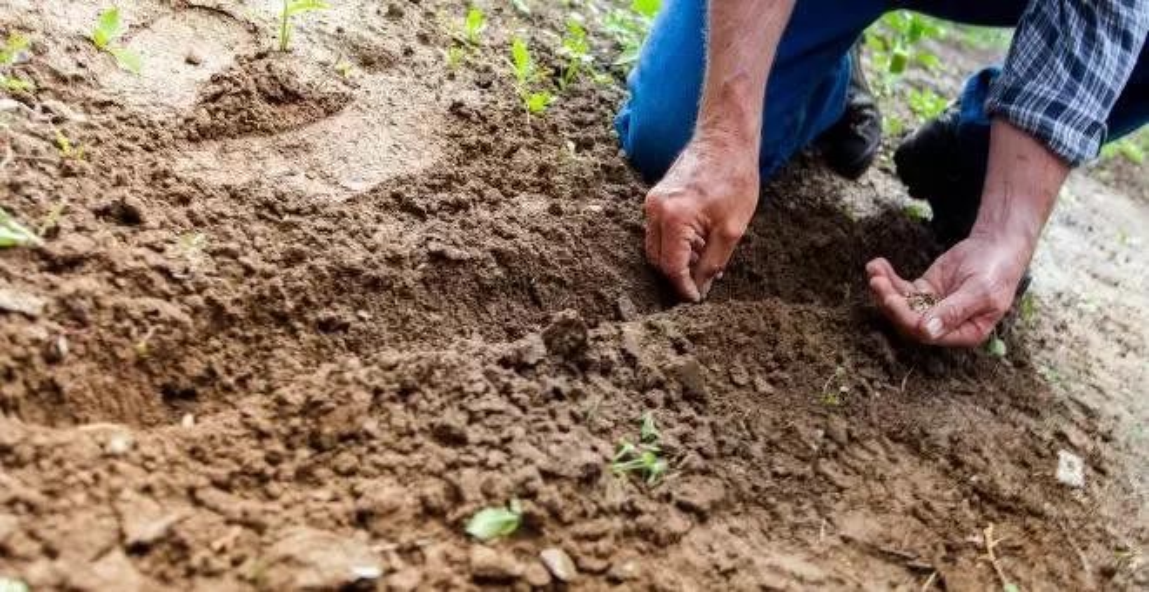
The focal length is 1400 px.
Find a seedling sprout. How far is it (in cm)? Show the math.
Pixel: (641, 455)
Endpoints: (624, 477), (653, 415)
Apparent size = sqrt((653 - 624)**2 + (477 - 415)**2) = 68 px
Real size ~ 4.5 cm
Distance from the camera = focal length * real size / apparent size = 1400 * 4.5 / 68 = 92.6 cm
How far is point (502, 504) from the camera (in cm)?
85.8
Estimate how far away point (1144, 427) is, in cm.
117.6
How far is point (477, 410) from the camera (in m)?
0.903
